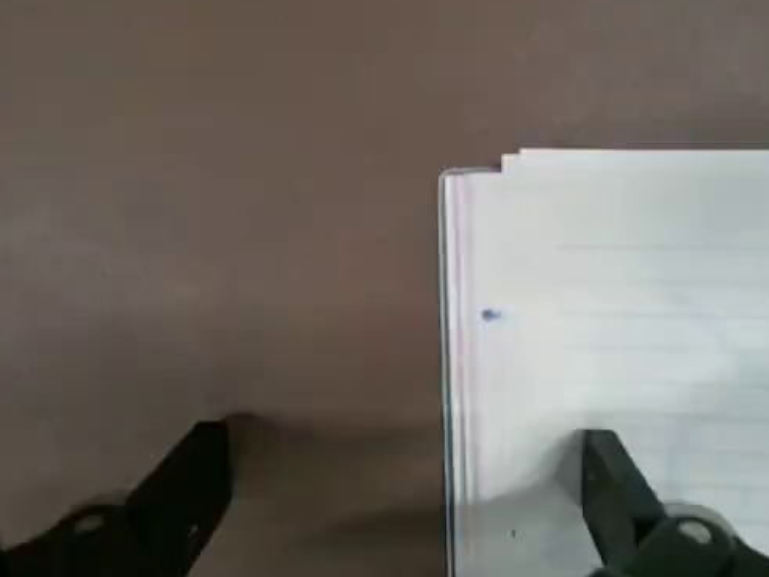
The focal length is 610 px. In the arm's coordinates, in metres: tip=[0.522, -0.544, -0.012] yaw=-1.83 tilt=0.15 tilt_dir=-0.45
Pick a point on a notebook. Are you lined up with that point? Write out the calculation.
Notebook: pixel (729, 308)
Where the gripper would land: (409, 434)
Gap right in the picture ≈ 0.076 m
Gap up in the picture ≈ 0.035 m
Picture right, in the arm's axes = (cos(yaw), sin(yaw)) = (cos(-1.83), sin(-1.83)) = (-0.256, -0.967)
Picture up, in the arm's axes = (-sin(yaw), cos(yaw)) = (0.967, -0.256)
Move = gap right · picture right + gap up · picture up = 0.076 · (-0.256, -0.967) + 0.035 · (0.967, -0.256) = (0.014, -0.082) m
New position = tip + move = (0.522, -0.544) + (0.014, -0.082) = (0.536, -0.626) m
Length of the move = √(0.014² + (-0.082)²) = 0.083 m
Lined up (within 0.02 m)? 0.083 ≥ 0.02, so no
